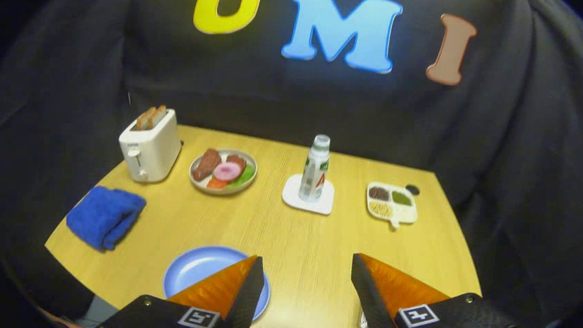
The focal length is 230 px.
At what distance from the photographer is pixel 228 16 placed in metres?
0.55

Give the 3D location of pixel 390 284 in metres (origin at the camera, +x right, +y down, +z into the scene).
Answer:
(0.050, 0.071, 0.092)

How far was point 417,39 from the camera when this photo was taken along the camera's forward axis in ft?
1.55

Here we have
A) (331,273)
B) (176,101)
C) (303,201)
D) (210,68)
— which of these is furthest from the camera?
(176,101)

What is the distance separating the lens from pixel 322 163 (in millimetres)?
509

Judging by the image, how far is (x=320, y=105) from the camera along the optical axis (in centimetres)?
69.0

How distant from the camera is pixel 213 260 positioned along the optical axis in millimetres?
404

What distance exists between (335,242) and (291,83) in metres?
0.54

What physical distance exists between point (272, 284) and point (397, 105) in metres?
0.65

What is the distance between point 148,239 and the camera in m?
0.42

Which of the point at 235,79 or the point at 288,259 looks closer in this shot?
the point at 288,259

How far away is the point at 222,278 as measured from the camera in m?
0.11

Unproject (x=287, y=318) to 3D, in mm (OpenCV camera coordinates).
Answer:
(-15, 319, 318)

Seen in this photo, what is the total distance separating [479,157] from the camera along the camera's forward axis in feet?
2.02

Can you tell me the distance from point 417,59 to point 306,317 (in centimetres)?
77.5

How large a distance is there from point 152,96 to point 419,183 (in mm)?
1136

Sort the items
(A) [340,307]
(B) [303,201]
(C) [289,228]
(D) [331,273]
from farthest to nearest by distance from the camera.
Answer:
(B) [303,201]
(C) [289,228]
(D) [331,273]
(A) [340,307]

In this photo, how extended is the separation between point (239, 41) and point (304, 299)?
80.0cm

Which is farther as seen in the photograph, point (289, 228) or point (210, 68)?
point (210, 68)

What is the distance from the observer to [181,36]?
0.61 metres

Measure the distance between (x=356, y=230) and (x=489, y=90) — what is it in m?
0.66

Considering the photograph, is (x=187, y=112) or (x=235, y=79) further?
(x=187, y=112)

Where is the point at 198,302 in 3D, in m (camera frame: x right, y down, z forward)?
(-0.045, 0.072, 0.079)
